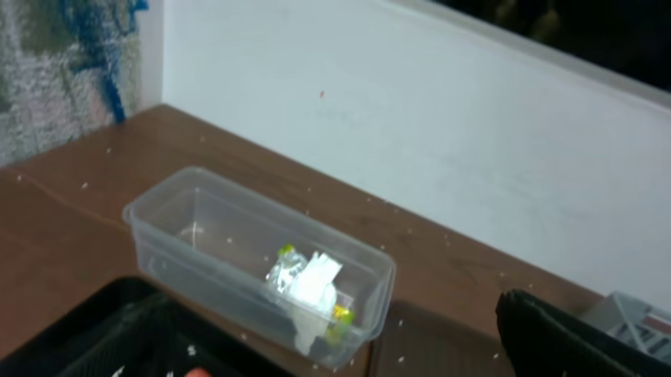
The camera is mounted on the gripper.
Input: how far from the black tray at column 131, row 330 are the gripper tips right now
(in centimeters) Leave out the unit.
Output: 5.0
